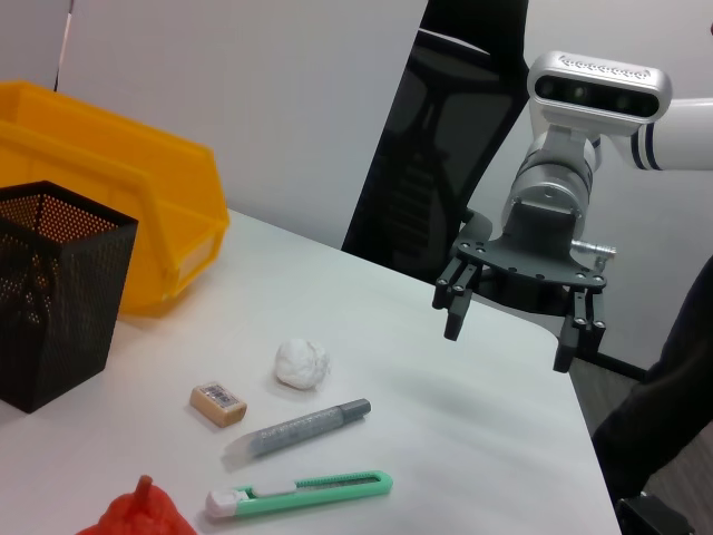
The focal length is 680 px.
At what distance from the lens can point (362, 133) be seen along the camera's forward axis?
85.6 cm

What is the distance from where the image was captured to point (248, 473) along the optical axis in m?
0.412

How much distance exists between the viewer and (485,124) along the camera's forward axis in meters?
1.715

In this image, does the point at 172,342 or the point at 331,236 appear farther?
the point at 331,236

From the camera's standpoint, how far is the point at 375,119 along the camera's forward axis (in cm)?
84.9

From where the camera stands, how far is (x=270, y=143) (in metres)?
0.869

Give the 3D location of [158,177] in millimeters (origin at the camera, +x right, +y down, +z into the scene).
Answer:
(-172, -84, 615)

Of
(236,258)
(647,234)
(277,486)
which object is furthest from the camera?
(647,234)

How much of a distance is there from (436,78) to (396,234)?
41.2 centimetres

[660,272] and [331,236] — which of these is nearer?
[331,236]

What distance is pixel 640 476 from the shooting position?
1541 millimetres

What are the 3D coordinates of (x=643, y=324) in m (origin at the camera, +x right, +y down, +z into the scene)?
(1.104, 0.205, 2.569)

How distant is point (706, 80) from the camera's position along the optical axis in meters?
2.228

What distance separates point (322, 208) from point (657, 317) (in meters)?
2.053

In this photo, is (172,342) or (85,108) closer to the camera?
(172,342)

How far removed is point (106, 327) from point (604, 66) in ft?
1.201

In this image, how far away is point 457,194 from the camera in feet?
5.679

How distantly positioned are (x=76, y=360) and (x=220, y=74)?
1.697 feet

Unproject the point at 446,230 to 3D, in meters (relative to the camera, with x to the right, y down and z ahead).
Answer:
(0.249, -0.103, 1.737)

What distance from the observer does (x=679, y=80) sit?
2.234 metres

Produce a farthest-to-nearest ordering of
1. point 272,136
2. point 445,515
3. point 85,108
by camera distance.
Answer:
1. point 272,136
2. point 85,108
3. point 445,515

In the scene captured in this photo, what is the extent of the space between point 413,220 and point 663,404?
0.717 meters

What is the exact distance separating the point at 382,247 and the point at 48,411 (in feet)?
4.673
